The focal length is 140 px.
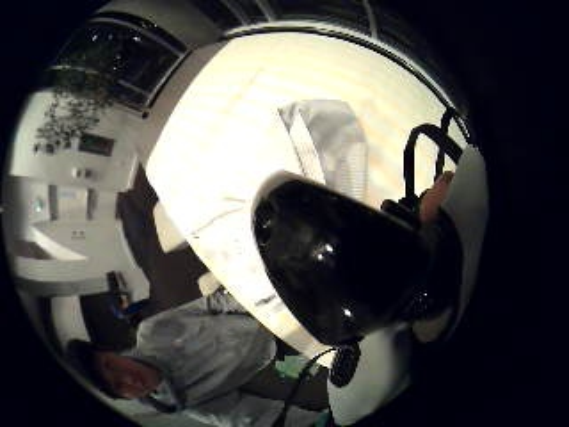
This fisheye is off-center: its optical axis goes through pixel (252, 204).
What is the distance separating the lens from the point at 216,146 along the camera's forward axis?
1.316 feet

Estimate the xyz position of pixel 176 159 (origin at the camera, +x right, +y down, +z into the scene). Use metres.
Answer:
(-0.300, -0.180, 0.487)

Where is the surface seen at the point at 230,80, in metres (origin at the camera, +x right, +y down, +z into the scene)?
(-0.085, -0.473, 0.406)

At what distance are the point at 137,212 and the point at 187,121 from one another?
2423 millimetres

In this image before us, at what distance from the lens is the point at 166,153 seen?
0.530 metres

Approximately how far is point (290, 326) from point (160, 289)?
7.354 feet

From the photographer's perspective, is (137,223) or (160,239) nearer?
(160,239)

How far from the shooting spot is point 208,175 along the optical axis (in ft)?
1.325

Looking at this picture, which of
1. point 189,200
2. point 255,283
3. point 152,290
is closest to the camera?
point 255,283

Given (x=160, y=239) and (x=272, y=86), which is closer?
(x=272, y=86)

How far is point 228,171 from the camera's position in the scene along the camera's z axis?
1.225 ft

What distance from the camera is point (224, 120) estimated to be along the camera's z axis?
39.6 centimetres

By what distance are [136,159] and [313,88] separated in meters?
3.147

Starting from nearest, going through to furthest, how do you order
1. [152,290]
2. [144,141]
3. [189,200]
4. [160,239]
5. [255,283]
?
[255,283] < [189,200] < [144,141] < [160,239] < [152,290]

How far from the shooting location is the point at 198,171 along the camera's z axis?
427mm

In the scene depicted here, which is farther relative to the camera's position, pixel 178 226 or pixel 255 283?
pixel 178 226

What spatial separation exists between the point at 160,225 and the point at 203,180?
0.968 meters

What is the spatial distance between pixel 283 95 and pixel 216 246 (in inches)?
17.40

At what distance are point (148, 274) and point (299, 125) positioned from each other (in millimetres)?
2769

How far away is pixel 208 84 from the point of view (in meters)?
0.455

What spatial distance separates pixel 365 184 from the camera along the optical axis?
8.85 inches

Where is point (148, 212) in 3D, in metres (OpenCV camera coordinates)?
(-1.627, 0.129, 1.821)

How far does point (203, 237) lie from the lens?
0.309 m
